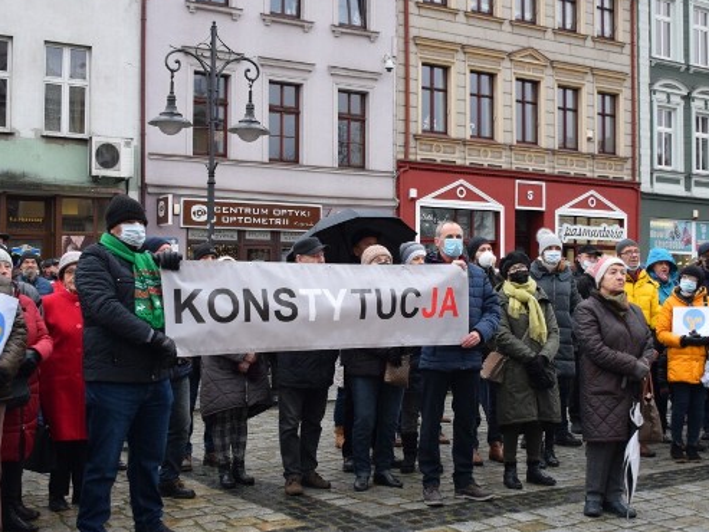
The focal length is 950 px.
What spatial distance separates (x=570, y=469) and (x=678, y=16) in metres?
27.2

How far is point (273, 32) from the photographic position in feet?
79.0

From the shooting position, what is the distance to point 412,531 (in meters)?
6.60

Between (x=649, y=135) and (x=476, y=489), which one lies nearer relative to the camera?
(x=476, y=489)

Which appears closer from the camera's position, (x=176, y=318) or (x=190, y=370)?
(x=176, y=318)

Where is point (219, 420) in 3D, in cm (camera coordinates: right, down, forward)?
(-116, 133, 808)

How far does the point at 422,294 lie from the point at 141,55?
16104 mm

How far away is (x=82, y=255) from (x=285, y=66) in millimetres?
18957

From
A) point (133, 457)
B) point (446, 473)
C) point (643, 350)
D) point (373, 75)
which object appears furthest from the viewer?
point (373, 75)

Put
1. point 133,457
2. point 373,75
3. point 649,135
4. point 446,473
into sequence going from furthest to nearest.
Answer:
point 649,135
point 373,75
point 446,473
point 133,457

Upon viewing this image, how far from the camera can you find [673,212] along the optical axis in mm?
31960

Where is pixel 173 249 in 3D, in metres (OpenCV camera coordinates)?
(-1.26, -0.11, 6.57)

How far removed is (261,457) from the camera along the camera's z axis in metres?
9.50

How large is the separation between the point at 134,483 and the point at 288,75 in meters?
19.1

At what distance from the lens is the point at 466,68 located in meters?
27.2

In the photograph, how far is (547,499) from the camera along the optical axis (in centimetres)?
764

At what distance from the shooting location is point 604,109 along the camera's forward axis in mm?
30624

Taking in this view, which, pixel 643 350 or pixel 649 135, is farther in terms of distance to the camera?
pixel 649 135

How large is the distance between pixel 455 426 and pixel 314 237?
6.97ft

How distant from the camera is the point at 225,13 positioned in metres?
23.2

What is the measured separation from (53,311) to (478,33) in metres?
22.4

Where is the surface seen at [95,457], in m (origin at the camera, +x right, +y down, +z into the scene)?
(-1.58, 1.17, 5.72)

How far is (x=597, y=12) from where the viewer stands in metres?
30.4
